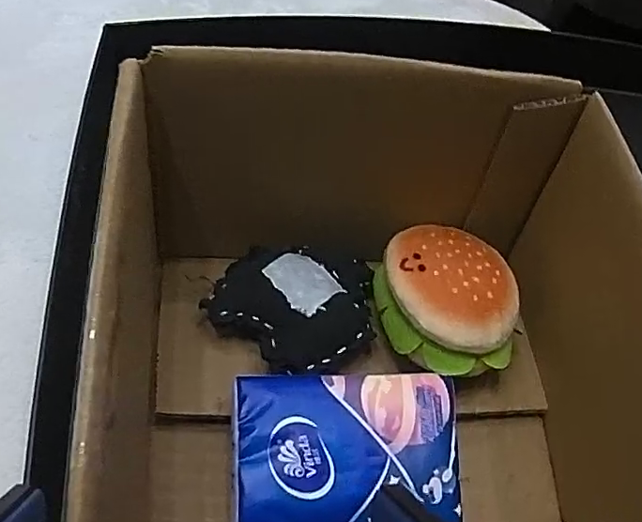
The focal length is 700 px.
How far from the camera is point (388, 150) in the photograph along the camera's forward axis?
0.772 ft

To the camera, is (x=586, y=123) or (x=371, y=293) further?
(x=371, y=293)

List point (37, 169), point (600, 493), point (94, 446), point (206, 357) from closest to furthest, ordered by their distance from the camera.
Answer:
point (94, 446) → point (600, 493) → point (206, 357) → point (37, 169)

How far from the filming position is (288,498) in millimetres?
197

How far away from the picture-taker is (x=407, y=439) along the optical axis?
0.690 ft

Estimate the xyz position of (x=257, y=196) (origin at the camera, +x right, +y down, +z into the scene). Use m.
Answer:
(-0.022, -0.023, 0.247)

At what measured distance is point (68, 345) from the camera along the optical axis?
0.762 feet

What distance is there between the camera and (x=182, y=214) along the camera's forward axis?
0.249 metres

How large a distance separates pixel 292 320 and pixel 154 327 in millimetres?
47

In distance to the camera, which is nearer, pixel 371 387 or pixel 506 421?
pixel 371 387

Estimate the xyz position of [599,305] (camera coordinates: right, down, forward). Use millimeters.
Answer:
(91, 13, 215)

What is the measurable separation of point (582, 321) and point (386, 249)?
0.074 metres

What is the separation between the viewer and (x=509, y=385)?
0.817ft

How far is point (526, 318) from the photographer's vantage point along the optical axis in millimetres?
266

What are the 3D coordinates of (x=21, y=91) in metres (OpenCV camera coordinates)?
(-0.157, -0.094, 0.342)

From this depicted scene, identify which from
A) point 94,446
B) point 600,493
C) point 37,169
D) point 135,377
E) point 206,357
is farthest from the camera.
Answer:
point 37,169

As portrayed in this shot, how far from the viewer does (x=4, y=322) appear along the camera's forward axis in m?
0.252

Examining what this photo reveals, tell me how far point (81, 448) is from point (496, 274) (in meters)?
0.160

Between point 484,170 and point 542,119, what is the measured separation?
0.029 metres

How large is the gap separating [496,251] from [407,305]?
64 mm

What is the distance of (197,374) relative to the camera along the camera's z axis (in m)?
0.238

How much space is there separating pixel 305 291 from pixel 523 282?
9.0 cm

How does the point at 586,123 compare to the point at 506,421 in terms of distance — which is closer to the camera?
the point at 586,123
